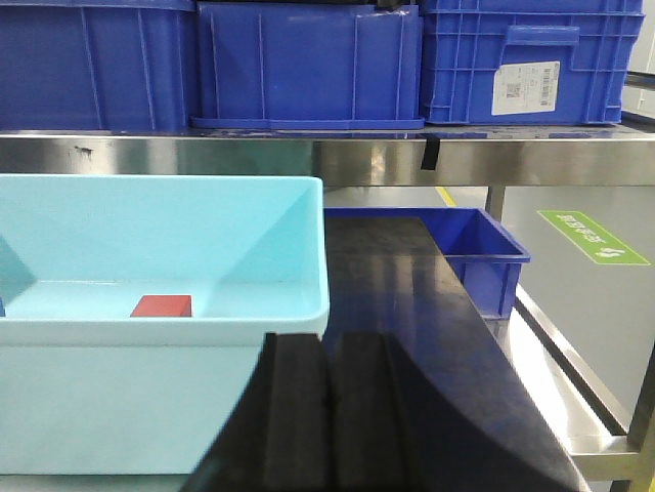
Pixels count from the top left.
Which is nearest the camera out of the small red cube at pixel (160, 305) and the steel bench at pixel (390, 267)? The small red cube.
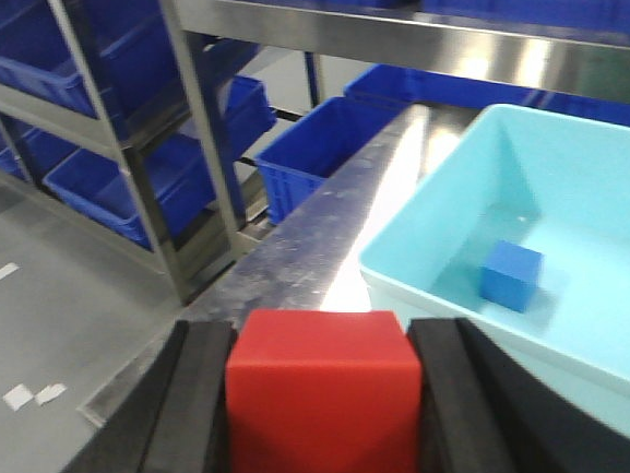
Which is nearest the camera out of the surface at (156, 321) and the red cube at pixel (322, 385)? The red cube at pixel (322, 385).
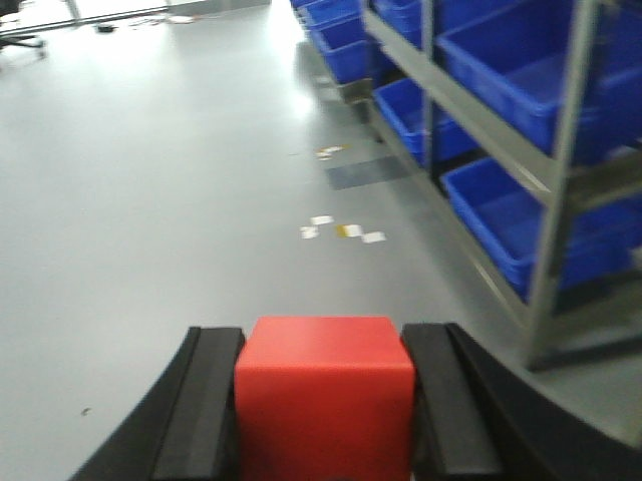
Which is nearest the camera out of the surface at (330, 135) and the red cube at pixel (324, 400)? The red cube at pixel (324, 400).
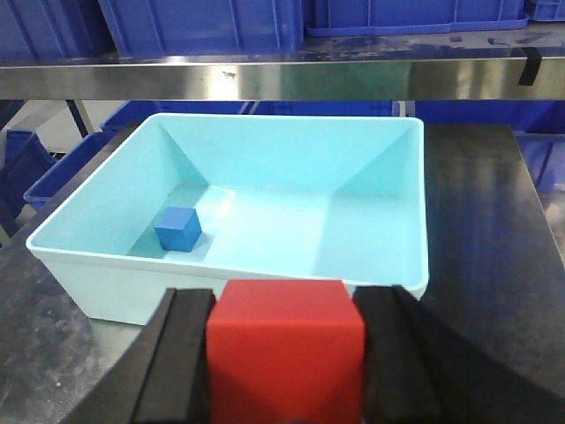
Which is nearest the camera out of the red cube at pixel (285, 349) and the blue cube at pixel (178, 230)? The red cube.
